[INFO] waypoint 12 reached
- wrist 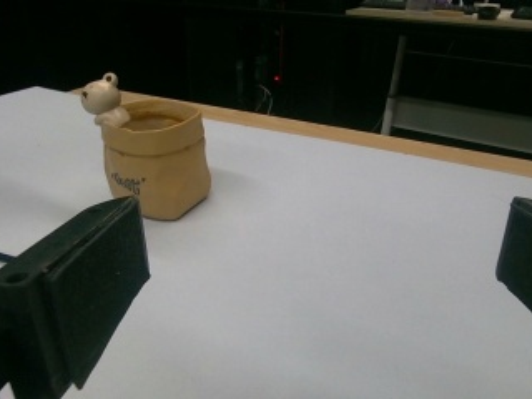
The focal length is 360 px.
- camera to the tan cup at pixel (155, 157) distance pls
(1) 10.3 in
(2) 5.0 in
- 1
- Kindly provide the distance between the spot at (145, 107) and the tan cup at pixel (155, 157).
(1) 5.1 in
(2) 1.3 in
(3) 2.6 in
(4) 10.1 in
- 3
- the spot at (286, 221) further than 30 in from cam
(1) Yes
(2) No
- 2
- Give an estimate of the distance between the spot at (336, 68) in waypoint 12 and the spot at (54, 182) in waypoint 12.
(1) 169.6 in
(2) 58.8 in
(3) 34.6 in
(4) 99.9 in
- 2
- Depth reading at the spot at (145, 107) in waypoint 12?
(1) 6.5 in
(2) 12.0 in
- 2
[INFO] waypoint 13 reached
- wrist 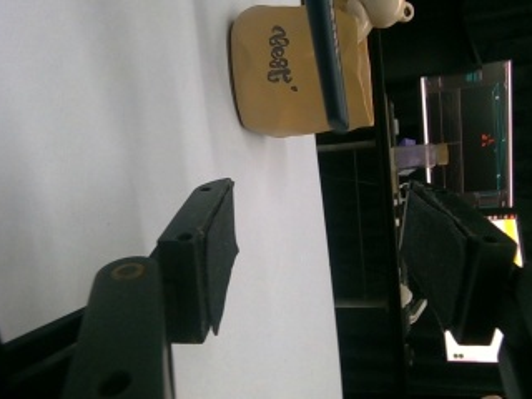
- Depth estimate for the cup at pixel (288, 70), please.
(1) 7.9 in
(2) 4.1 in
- 1
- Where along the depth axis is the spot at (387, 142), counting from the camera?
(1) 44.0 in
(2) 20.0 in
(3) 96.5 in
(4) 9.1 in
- 1
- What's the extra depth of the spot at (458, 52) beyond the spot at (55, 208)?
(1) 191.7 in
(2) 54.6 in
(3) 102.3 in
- 2
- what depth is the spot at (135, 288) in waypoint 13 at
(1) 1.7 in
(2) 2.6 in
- 2
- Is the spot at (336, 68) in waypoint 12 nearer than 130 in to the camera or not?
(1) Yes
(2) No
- 1
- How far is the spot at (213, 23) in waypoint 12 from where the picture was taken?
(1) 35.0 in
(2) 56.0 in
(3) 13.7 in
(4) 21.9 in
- 2
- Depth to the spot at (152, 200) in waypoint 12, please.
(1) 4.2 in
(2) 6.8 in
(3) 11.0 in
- 3
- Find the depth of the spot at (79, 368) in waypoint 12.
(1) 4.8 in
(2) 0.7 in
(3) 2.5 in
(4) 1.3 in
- 3
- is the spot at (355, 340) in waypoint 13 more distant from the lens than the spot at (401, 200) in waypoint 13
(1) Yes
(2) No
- 1
